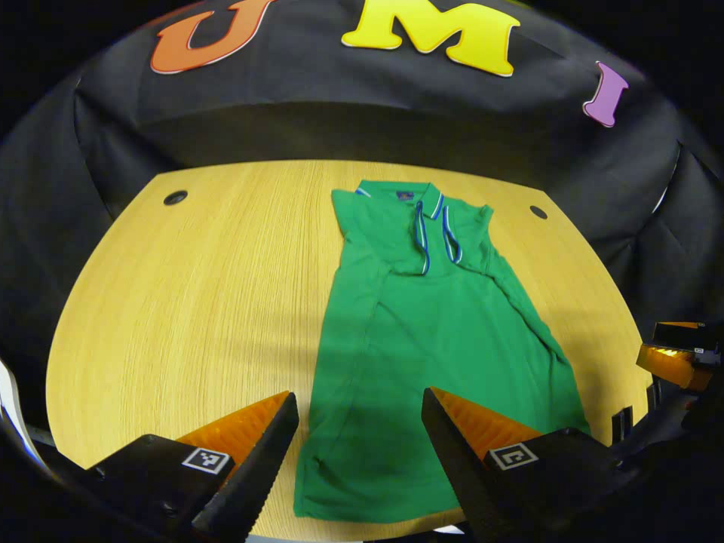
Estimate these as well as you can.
depth at the spot at pixel (273, 401) (mm):
106
which farther the spot at pixel (401, 301) vs the spot at pixel (351, 434):
spot at pixel (401, 301)
proximity winner the spot at pixel (175, 173) vs the spot at pixel (414, 286):
spot at pixel (414, 286)
distance from camera to the spot at pixel (283, 307) (mm):
222
viewer distance to the spot at pixel (182, 166) (mm):
347
distance from the spot at pixel (401, 301) to the spot at pixel (283, 307) (mm):
116
